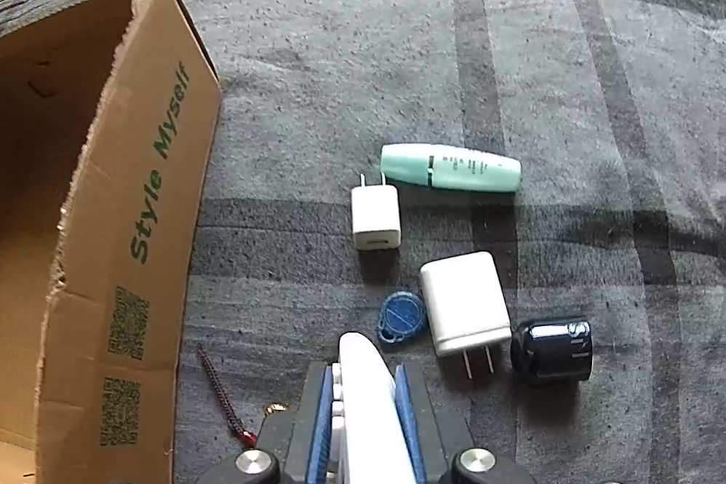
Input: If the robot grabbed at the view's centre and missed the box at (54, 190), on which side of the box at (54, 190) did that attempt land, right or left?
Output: right
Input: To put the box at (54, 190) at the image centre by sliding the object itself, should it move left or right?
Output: right
